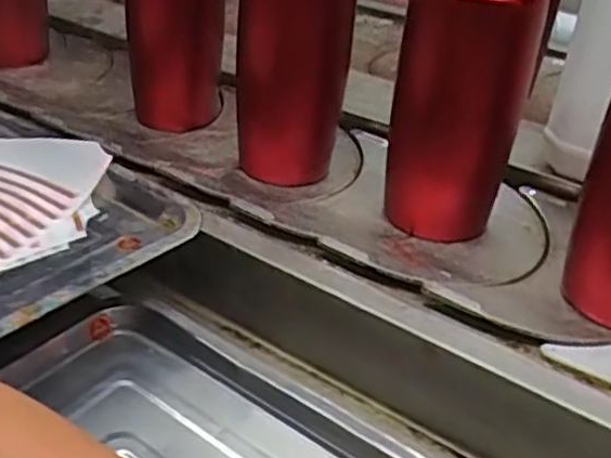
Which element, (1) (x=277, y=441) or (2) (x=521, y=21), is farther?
(2) (x=521, y=21)

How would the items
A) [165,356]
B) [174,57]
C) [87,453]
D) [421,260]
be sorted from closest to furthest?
[87,453]
[165,356]
[421,260]
[174,57]

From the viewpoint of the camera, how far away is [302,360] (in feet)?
1.607

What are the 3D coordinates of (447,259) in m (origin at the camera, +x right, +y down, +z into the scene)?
(0.093, 0.020, 0.490)

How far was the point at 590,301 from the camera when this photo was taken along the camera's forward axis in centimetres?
45.2

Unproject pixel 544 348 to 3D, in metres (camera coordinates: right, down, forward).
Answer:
(0.135, 0.068, 0.429)

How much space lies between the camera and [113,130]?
0.645 metres

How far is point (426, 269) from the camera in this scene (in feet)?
1.560

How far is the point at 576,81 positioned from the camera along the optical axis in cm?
55.1

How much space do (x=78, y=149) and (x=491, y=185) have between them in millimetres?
296

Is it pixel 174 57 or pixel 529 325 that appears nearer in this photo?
pixel 529 325

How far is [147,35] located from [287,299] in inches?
10.97

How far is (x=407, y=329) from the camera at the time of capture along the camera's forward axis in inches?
16.14

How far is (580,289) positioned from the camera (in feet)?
1.494

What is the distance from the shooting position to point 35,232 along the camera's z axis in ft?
1.435

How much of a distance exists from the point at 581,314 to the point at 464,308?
0.072 metres

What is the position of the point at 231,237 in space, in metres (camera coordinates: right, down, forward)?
(-0.050, 0.006, 0.477)

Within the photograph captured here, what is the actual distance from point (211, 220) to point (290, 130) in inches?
4.45

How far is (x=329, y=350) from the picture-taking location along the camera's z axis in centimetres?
47.8

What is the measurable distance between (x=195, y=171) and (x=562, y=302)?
0.275m

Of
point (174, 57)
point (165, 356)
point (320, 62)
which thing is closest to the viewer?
point (165, 356)

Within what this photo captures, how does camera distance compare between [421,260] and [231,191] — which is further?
[231,191]

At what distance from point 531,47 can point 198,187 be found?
248mm
